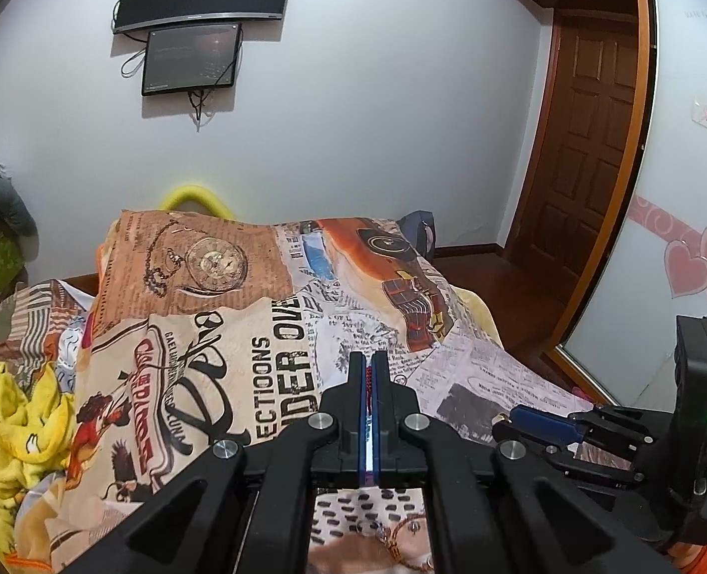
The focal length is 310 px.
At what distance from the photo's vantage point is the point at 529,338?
1.407 metres

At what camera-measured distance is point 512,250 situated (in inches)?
81.22

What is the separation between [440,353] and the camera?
424mm

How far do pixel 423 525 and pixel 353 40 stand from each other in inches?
62.89

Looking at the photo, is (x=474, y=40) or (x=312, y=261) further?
(x=474, y=40)

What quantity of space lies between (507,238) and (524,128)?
2.782 ft

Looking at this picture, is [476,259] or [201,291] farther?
[476,259]

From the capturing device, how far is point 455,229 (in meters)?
1.958

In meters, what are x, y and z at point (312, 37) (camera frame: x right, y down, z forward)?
(-0.199, -1.086, 1.003)

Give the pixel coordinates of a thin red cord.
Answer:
(368,386)

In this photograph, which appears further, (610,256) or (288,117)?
(288,117)

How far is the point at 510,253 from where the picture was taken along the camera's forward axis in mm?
2085

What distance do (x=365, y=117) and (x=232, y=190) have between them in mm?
714

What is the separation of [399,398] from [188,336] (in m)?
0.429

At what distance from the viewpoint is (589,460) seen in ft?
0.764

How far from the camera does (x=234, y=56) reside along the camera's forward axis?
88.5 centimetres

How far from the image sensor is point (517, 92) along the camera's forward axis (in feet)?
4.982

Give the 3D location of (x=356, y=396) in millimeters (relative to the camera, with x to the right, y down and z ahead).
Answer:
(1, 34, 91)
